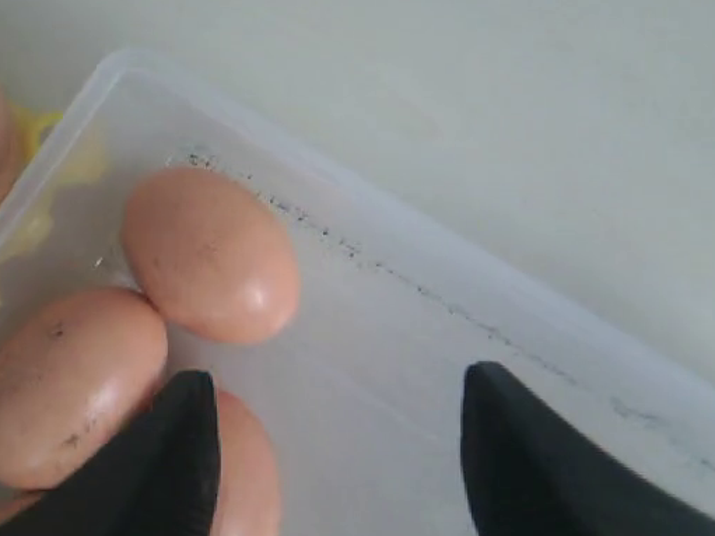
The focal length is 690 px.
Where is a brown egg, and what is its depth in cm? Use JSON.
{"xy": [209, 252], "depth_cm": 18.3}
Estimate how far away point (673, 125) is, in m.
0.240
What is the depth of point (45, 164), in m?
0.218
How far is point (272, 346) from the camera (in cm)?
22.1
